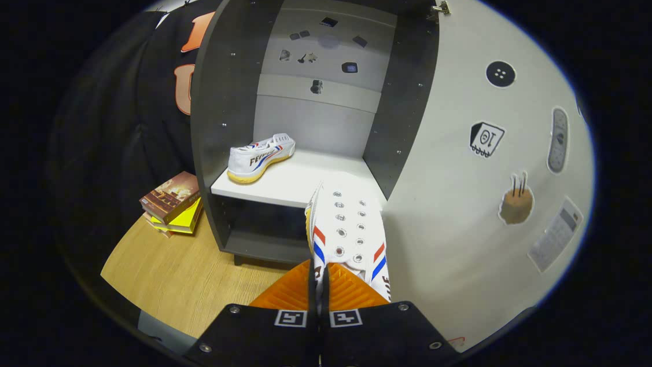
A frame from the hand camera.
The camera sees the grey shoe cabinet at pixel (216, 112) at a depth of 10.3in.
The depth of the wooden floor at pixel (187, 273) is 14.1in.
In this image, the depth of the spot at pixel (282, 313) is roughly 2.6in.
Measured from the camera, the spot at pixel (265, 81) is 16.7in away.
